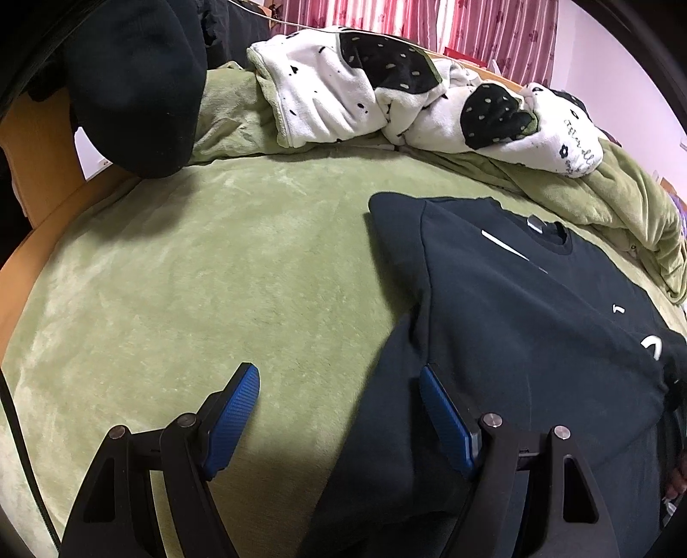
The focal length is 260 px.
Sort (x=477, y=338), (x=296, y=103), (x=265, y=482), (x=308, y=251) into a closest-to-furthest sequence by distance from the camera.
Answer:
(x=265, y=482) → (x=477, y=338) → (x=308, y=251) → (x=296, y=103)

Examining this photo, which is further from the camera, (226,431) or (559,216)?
(559,216)

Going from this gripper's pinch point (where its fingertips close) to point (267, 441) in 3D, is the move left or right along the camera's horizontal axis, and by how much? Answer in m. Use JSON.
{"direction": "left", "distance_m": 0.037}

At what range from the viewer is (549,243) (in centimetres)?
26.7

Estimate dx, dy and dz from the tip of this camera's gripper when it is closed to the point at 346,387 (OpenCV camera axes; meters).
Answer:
(0.004, 0.015, 0.013)

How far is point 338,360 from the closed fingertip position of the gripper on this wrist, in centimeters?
2.3

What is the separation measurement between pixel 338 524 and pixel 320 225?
0.23 metres

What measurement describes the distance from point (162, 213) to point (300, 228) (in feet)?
0.56

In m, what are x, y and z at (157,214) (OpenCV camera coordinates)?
(-0.211, -0.098, 0.242)

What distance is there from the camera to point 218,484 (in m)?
0.10

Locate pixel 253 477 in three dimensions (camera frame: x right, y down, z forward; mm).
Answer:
(-43, 89, 105)

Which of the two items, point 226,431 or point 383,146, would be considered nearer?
point 226,431

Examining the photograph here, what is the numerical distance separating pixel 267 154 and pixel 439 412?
0.41m

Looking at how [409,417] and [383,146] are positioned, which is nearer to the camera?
[409,417]

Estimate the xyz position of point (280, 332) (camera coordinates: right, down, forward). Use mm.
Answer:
(-37, 22, 163)

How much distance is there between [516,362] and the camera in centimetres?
13.4

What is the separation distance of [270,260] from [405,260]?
0.342ft

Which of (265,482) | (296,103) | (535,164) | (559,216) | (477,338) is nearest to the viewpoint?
(265,482)

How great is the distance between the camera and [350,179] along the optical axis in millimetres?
319

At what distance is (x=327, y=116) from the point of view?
0.31m

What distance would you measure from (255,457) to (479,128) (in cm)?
48.6

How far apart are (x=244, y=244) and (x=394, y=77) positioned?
309 millimetres

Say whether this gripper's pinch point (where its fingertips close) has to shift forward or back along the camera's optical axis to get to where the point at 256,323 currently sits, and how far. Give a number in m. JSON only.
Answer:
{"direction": "forward", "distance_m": 0.035}

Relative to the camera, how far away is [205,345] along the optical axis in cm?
15.2

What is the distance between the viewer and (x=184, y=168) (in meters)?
0.33

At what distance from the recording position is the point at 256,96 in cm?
30.0

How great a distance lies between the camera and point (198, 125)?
0.967 ft
